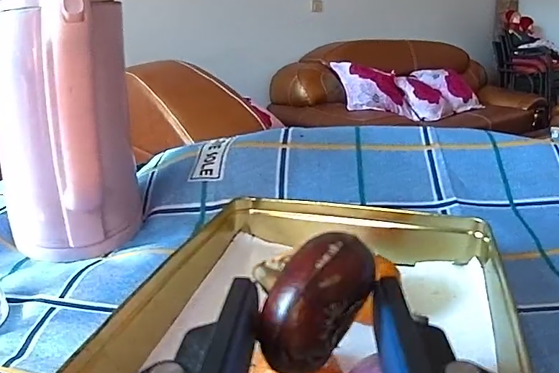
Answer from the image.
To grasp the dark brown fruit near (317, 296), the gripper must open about 2.2 cm.
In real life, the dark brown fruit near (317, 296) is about 3.9 cm long.
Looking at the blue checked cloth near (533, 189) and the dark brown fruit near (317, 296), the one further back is the blue checked cloth.
